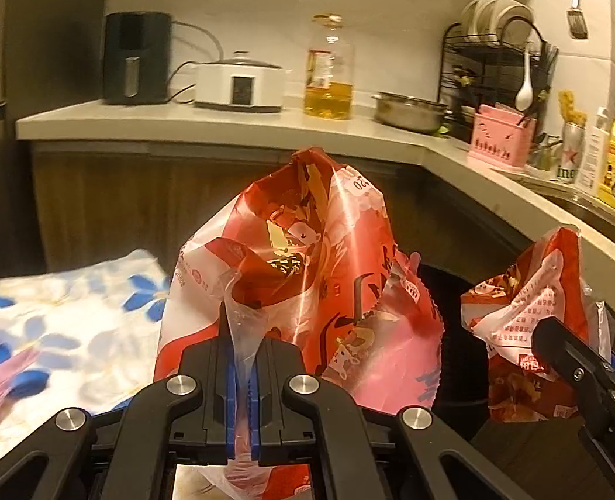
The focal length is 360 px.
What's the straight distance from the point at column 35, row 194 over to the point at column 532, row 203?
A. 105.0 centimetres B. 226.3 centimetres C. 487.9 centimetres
A
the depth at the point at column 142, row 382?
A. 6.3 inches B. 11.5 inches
B
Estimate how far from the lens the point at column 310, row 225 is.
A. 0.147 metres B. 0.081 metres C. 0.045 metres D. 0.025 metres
A
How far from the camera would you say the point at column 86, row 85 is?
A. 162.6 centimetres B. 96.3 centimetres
B
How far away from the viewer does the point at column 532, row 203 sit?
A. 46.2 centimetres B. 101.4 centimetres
A
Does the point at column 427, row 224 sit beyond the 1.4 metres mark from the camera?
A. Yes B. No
B
